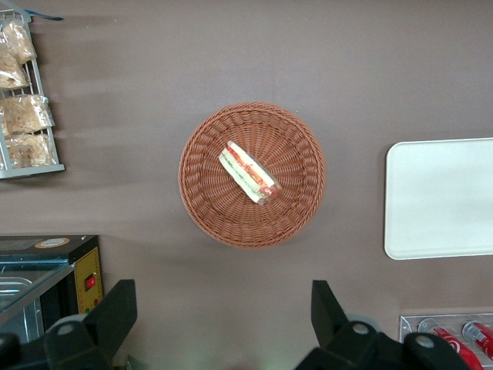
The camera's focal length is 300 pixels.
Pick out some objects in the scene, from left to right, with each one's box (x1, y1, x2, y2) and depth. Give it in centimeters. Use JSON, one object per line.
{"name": "plastic wrapped bread", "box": [0, 94, 53, 134], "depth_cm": 54.3}
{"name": "plastic wrapped bread", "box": [2, 19, 36, 65], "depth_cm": 52.5}
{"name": "plastic wrapped bread", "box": [11, 134, 56, 166], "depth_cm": 56.7}
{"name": "brown wicker basket", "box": [179, 103, 326, 249], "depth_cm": 59.8}
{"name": "plastic wrapped bread", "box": [219, 140, 282, 205], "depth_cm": 53.7}
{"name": "white rectangular tray", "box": [384, 138, 493, 260], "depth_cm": 63.7}

